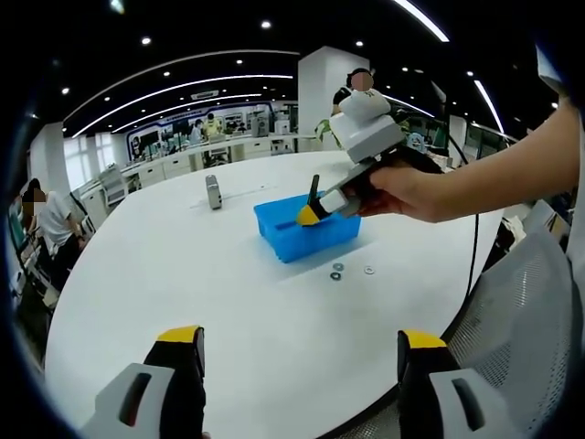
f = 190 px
### From where this photo was taken, how far away is the spot at pixel (244, 266), in centimetres?
28.4 cm

### Please report the distance between the lens and the spot at pixel (264, 263). Answer in centimetres.
28.9 cm

### What depth would a depth sensor at the camera report for the spot at pixel (143, 207), in centimetres?
52.7 cm

### What's the distance to the spot at pixel (308, 155) from the camera position, in centimetres?
104.3 cm

